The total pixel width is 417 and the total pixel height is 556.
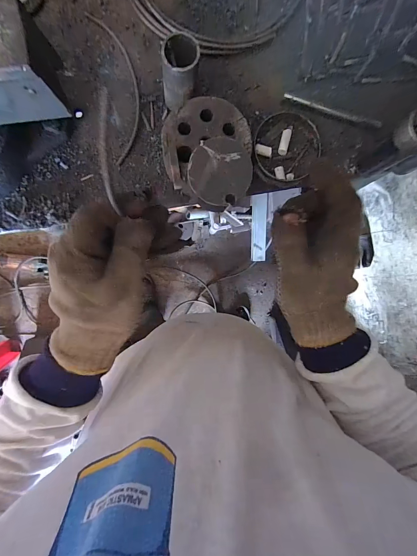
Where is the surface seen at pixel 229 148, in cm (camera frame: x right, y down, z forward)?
(2.2, -14.0, 30.7)

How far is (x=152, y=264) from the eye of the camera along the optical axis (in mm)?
1226

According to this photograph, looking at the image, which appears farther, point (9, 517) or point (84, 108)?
point (84, 108)

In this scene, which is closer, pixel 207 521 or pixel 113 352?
pixel 207 521

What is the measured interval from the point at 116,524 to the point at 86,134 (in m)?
0.41

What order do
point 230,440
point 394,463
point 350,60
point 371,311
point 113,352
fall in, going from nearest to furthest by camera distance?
1. point 230,440
2. point 113,352
3. point 394,463
4. point 350,60
5. point 371,311

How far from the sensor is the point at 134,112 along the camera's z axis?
1.213ft

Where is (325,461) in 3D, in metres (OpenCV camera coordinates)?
(0.084, 0.133, 0.195)

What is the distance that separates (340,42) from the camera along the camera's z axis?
13.40 inches

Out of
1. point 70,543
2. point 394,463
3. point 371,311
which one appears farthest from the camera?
point 371,311

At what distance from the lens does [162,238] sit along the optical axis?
23.4 centimetres

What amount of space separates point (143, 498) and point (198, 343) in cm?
14.8

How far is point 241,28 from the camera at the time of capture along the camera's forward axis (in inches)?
15.13

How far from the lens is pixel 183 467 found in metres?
0.17

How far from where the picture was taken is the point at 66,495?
162mm

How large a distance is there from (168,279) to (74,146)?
89.7 centimetres

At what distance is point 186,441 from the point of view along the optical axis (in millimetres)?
190

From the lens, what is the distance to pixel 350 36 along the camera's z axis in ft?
1.11

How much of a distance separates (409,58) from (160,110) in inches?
12.11

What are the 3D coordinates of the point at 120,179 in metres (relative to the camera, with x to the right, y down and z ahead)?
(-0.117, -0.129, 0.365)

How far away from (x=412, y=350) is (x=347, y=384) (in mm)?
702

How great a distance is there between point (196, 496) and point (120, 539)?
0.150 feet

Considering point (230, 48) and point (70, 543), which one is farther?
point (230, 48)
